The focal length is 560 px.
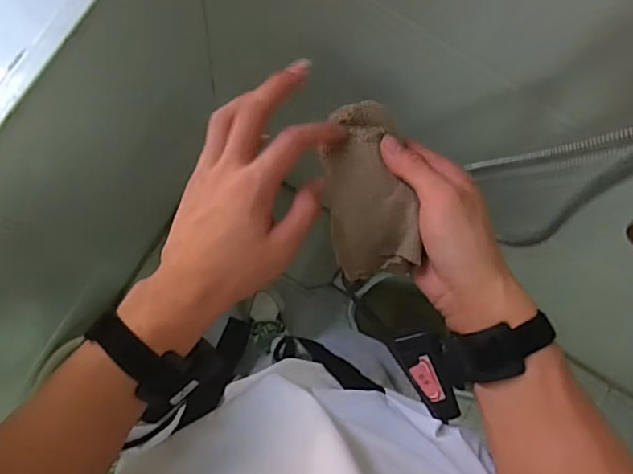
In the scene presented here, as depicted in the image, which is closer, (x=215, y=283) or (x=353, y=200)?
(x=215, y=283)

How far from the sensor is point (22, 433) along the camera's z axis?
334mm

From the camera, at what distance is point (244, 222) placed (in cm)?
37.6

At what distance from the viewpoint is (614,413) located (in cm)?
159.0

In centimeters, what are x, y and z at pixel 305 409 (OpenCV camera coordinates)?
(-0.7, 11.1, 36.2)

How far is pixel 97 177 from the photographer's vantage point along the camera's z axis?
83.0cm

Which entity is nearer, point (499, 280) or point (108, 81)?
point (499, 280)

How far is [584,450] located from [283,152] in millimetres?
275

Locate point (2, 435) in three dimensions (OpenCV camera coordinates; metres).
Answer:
(-0.189, 0.119, 0.333)

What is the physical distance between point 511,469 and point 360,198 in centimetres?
21.6

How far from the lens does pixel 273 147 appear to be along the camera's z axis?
388mm

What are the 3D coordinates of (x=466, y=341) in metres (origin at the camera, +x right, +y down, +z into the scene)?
(0.106, 0.074, 0.404)

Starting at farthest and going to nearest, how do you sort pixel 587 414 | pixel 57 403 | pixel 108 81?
1. pixel 108 81
2. pixel 587 414
3. pixel 57 403

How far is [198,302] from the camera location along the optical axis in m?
0.372

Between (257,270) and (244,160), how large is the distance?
0.077 metres

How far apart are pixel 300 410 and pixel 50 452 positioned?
0.507ft

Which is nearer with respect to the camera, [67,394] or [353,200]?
[67,394]

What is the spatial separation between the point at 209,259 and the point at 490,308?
7.65 inches

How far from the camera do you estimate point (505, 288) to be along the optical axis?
0.392m

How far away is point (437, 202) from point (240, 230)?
0.449 feet

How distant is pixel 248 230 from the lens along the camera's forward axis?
376 millimetres

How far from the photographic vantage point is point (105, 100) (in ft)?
2.382

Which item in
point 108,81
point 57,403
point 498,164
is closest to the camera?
point 57,403
